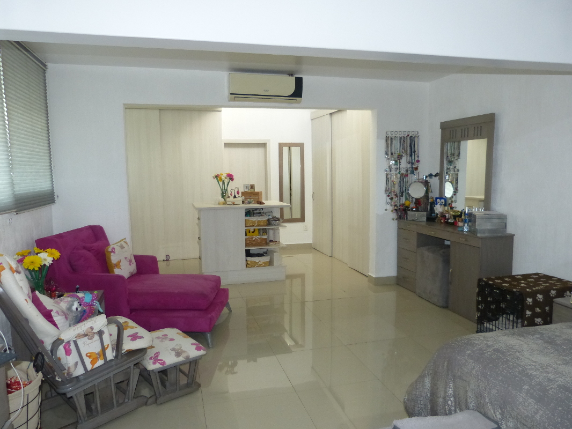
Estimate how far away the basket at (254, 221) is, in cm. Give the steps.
Edge pixels: (244, 221), (267, 220)
Physical size ≈ 30.8 cm
Apparent size = sqrt((267 - 244)^2 + (221 - 220)^2) = 23 px
Focal length ≈ 410 px
Depth = focal length * physical size / apparent size = 410 * 30.8 / 23 = 549.0 cm
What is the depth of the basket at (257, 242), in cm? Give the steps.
Edge pixels: (245, 241), (267, 240)
Physical size ≈ 30.4 cm
Apparent size = sqrt((267 - 245)^2 + (241 - 240)^2) = 22 px
Depth = focal length * physical size / apparent size = 410 * 30.4 / 22 = 566.5 cm
